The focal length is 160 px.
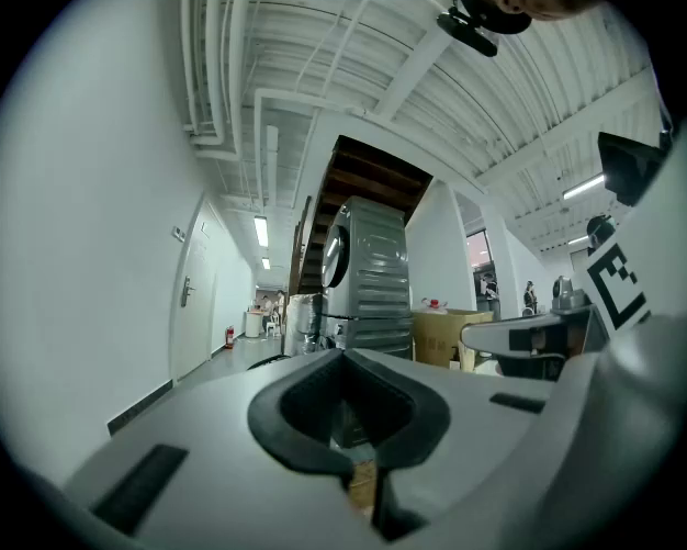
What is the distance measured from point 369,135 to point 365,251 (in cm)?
107.9

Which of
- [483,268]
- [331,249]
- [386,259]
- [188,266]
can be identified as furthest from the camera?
[483,268]

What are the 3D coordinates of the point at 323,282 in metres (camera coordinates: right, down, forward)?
(-0.162, 0.062, 1.313)

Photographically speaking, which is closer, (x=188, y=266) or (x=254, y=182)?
(x=188, y=266)

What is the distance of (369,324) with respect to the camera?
947mm

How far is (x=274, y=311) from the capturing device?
167.68 inches

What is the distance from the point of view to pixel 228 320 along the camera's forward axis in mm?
2884

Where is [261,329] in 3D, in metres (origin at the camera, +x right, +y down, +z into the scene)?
(-2.361, 1.601, 4.398)

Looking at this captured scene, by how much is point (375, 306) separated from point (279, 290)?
141.40 inches

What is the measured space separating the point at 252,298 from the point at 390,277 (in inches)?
161.27

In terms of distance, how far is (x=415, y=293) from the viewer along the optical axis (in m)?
2.04

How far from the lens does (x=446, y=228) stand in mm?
1701

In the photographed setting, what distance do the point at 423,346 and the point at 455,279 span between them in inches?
32.92

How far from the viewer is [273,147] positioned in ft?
3.97

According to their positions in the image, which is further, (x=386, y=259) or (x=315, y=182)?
(x=315, y=182)

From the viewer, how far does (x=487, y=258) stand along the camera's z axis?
144.15 inches

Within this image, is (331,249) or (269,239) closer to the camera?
(331,249)

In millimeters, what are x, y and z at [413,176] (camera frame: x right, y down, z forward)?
(853, -1206, 1751)

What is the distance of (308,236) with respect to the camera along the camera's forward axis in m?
1.95

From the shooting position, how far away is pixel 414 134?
119.0cm

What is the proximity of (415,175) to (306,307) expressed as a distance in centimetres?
203.3

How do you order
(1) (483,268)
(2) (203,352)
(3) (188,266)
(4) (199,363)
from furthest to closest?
(1) (483,268)
(2) (203,352)
(4) (199,363)
(3) (188,266)

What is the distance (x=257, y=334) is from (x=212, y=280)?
269.9 cm
